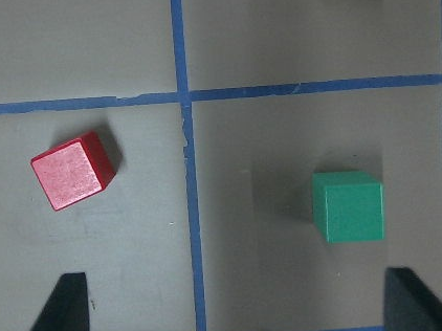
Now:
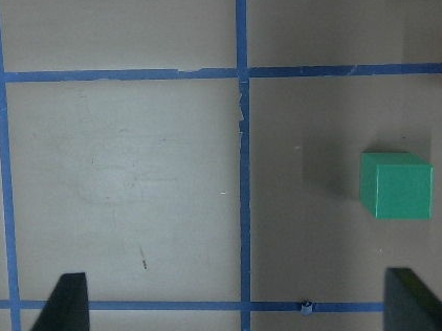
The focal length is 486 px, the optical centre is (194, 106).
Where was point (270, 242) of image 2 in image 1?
[224, 272]
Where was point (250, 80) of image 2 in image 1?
[192, 104]
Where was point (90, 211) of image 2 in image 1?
[32, 250]
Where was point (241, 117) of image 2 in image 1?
[185, 143]
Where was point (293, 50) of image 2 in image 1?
[235, 71]
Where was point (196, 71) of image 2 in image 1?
[135, 97]
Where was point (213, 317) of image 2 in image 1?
out of view
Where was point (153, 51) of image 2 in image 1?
[89, 79]
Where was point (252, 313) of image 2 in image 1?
out of view
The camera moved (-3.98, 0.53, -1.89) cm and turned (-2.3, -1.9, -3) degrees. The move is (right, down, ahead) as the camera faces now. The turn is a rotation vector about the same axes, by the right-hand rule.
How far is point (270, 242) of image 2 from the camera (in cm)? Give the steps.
Same point in image 1: (224, 272)
Lens distortion: small
With the camera's turn undone = (224, 272) rotated by (2.3, 1.9, 3) degrees = (232, 253)
Shift in x = 232 − 270 = -38 px
Pixels from centre = 232 − 194 = 38 px
Depth = (focal length × move right − pixels from centre × move ahead) ÷ shift = (486 × (-3.98) − 38 × (-1.89)) ÷ (-38) = (-1934.28 − (-71.82)) ÷ (-38) = -1862.46 ÷ (-38) = 49.0 cm
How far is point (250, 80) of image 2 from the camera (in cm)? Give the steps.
Same point in image 1: (192, 104)
Lens distortion: small
With the camera's turn undone = (192, 104) rotated by (2.3, 1.9, 3) degrees = (209, 85)
Shift in x = 209 − 250 = -41 px
Pixels from centre = 209 − 194 = 15 px
Depth = (focal length × move right − pixels from centre × move ahead) ÷ shift = (486 × (-3.98) − 15 × (-1.89)) ÷ (-41) = (-1934.28 − (-28.35)) ÷ (-41) = -1905.93 ÷ (-41) = 46.5 cm
